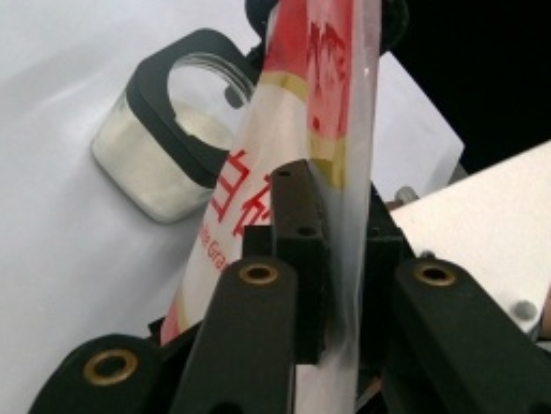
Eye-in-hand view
### How far is the point at (46,37) from me, looking through this camera, in cm? Number only.
28.3

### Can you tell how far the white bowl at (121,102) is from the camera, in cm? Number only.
Not found

